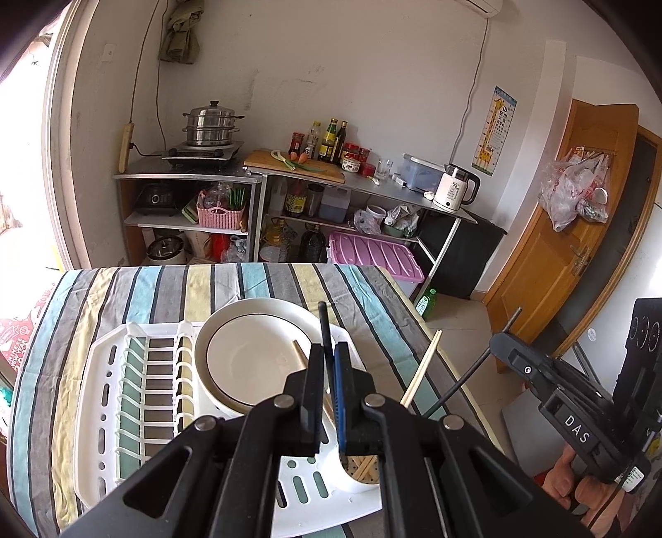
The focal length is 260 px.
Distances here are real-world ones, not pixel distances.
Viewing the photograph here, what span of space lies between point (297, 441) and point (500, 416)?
158.4cm

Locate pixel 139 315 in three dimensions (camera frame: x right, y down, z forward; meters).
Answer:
(-0.294, 0.048, 0.318)

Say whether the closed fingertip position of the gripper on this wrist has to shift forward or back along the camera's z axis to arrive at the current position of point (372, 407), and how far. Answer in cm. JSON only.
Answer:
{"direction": "back", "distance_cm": 5.6}

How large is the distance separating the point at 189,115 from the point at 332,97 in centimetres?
76.3

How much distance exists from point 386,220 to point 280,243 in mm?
648

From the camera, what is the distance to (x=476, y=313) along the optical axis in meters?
1.805

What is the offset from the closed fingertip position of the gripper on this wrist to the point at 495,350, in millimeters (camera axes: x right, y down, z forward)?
(122, 13, 20)

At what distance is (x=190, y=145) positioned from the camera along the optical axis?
91.3cm

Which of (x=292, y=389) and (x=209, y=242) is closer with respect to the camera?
(x=292, y=389)

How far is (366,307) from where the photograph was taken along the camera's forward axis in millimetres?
467

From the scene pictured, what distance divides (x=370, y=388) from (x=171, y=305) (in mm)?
374

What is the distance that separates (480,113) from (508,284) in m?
1.309

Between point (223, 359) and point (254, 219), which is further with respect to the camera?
point (254, 219)

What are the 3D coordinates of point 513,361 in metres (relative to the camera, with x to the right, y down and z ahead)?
(0.128, 0.053, 0.134)

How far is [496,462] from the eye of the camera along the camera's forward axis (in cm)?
4.5

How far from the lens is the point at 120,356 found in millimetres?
252

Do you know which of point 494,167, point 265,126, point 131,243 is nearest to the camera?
point 131,243

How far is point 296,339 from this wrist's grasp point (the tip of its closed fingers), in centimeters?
16.1

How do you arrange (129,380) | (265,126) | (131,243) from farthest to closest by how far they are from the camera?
(265,126)
(131,243)
(129,380)

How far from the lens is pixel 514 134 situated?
1.256 metres

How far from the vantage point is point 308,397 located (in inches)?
3.17

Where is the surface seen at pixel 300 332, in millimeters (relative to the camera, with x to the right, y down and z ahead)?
(-30, 55, 286)

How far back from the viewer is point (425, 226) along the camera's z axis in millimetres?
1562

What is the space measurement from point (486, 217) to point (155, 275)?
7.040 feet

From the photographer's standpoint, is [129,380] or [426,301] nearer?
[129,380]

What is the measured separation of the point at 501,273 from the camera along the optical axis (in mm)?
1757

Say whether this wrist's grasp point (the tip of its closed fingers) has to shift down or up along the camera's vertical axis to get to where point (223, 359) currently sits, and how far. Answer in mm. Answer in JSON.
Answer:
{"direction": "down", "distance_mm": 44}
